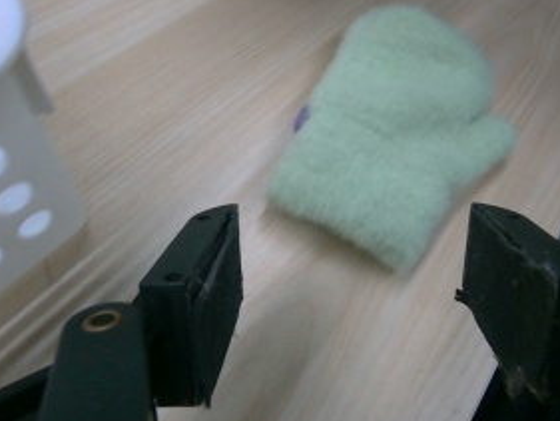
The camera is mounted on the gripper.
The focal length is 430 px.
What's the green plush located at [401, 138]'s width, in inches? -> Close to 3.0 in.
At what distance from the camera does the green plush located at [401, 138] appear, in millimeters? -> I'd say 167 mm.
